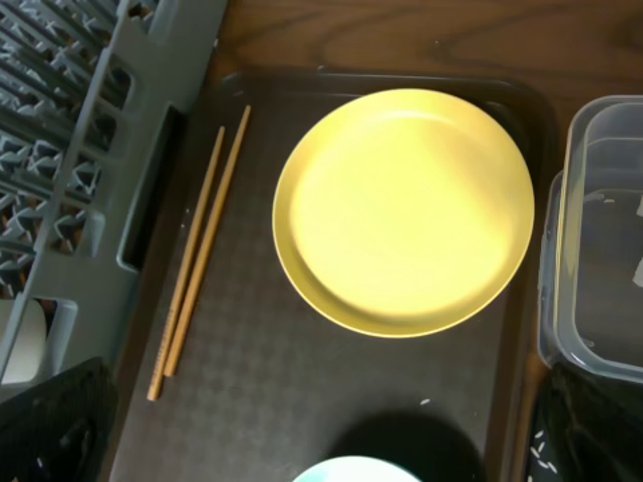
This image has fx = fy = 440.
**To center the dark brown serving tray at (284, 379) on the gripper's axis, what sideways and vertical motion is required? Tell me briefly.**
It's 3.1 cm left and 15.8 cm down.

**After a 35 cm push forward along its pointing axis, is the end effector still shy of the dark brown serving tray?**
no

